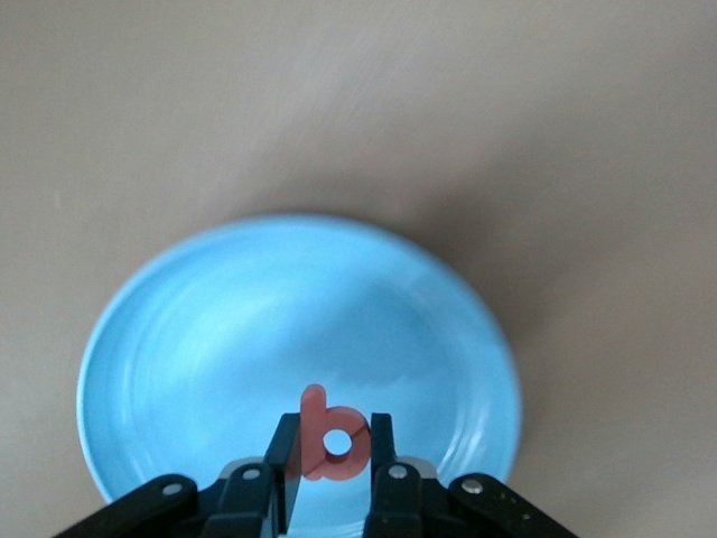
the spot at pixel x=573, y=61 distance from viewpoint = 18 centimetres.
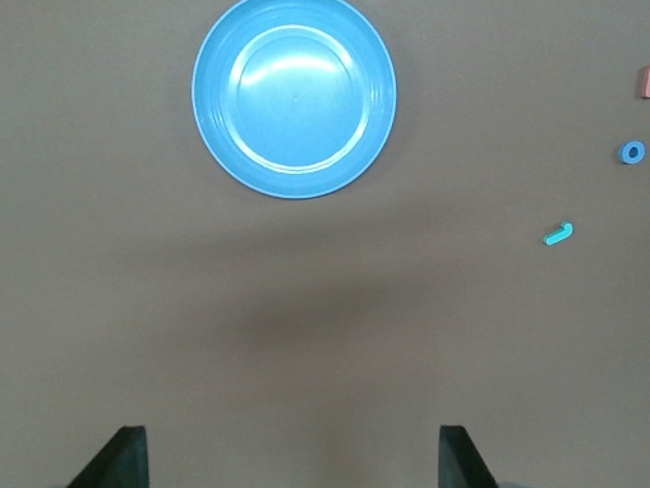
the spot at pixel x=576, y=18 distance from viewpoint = 50 centimetres.
